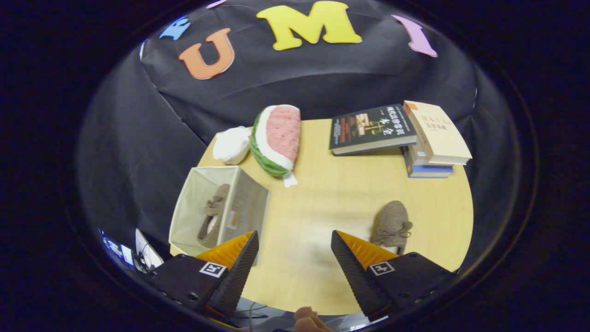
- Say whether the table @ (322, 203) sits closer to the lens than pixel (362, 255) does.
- No.
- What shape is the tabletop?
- Rounded, like an oval
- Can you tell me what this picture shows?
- A fisheye view past two gripper fingers shows a light wooden table with books, a watermelon-patterned plush, a pale bin holding a shoe, and another shoe on the tabletop, with colorful letters on dark fabric behind.
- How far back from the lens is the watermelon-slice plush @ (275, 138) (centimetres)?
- 40 cm.
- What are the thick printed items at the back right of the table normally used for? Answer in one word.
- Reading
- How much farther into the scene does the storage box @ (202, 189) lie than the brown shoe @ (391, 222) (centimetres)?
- 13 cm.
